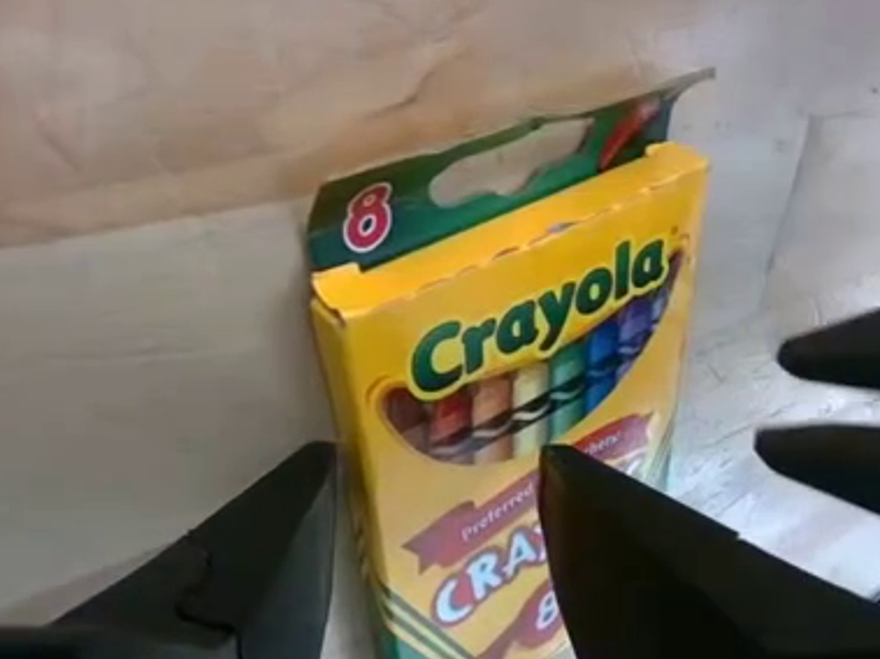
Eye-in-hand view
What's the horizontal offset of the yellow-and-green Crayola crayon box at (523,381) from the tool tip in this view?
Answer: Right by 1.3 centimeters.
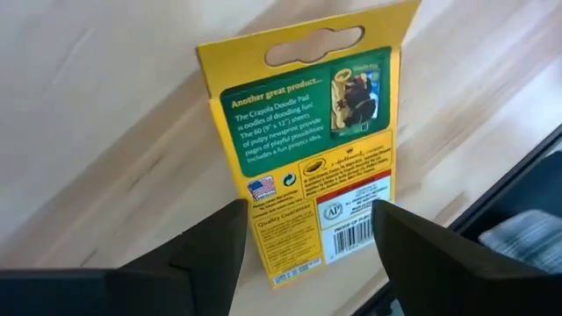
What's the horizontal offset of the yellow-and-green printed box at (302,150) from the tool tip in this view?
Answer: Left by 0.3 centimeters.
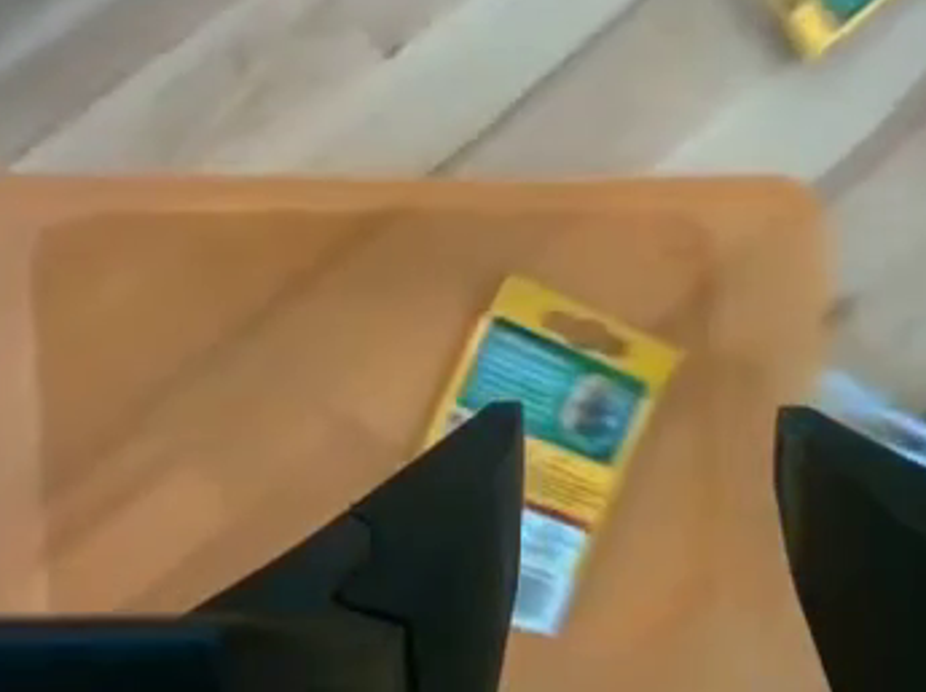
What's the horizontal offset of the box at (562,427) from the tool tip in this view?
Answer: Left by 1.4 centimeters.
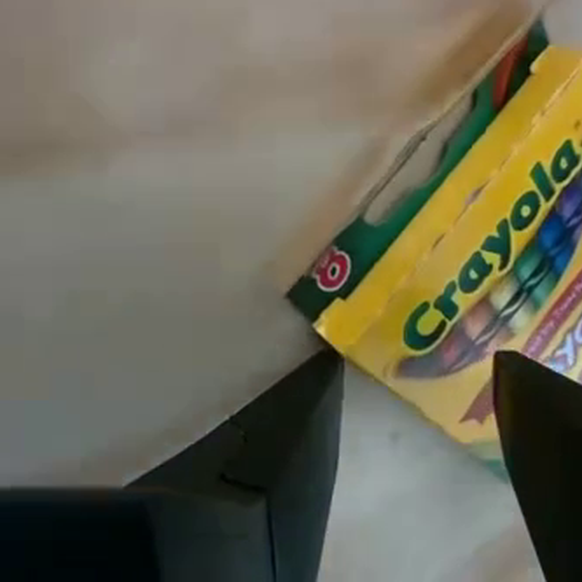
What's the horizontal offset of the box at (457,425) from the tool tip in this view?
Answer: Right by 1.0 centimeters.
